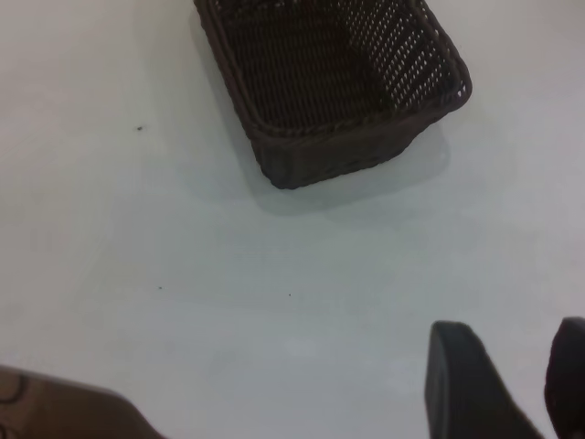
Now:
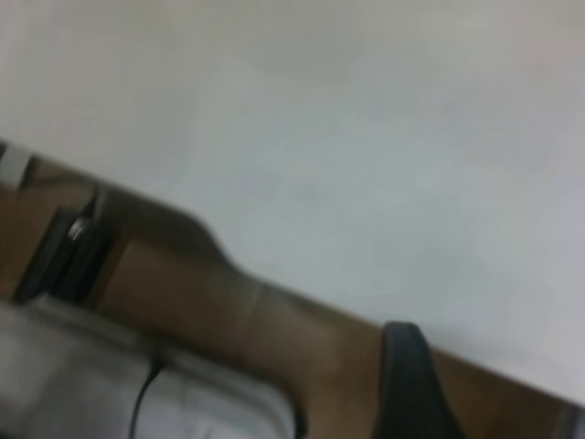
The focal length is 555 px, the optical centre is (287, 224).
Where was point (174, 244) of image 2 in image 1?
[98, 420]
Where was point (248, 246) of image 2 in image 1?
[174, 410]
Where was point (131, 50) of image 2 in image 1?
[55, 245]
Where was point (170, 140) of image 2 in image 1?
[93, 318]
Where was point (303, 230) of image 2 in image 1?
[227, 386]
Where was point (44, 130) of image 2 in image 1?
out of view
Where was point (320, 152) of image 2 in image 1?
[235, 311]
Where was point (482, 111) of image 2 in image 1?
[367, 261]
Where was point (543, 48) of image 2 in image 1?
[405, 208]
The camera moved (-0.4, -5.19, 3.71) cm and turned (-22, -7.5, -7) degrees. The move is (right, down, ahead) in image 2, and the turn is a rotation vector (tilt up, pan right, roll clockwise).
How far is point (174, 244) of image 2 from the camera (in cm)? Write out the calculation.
Same point in image 1: (98, 420)
Lens distortion: small
With the camera's turn undone = (98, 420) rotated by (22, 7.5, 7) degrees = (176, 179)
Disparity in y = 179 - 244 = -65 px
Pixels from centre = 179 - 224 = -45 px
Depth = (focal length · move down - pixels from centre · move ahead) / disparity = (555 · (-5.19) - (-45) · 3.71) / (-65) = (-2880.45 - (-166.95)) / (-65) = -2713.5 / (-65) = 41.7 cm
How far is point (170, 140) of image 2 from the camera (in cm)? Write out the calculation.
Same point in image 1: (93, 318)
Lens distortion: small
With the camera's turn undone = (93, 318) rotated by (22, 7.5, 7) degrees = (173, 83)
Disparity in y = 83 - 140 = -57 px
Pixels from centre = 83 - 224 = -141 px
Depth = (focal length · move down - pixels from centre · move ahead) / disparity = (555 · (-5.19) - (-141) · 3.71) / (-57) = (-2880.45 - (-523.11)) / (-57) = -2357.34 / (-57) = 41.4 cm
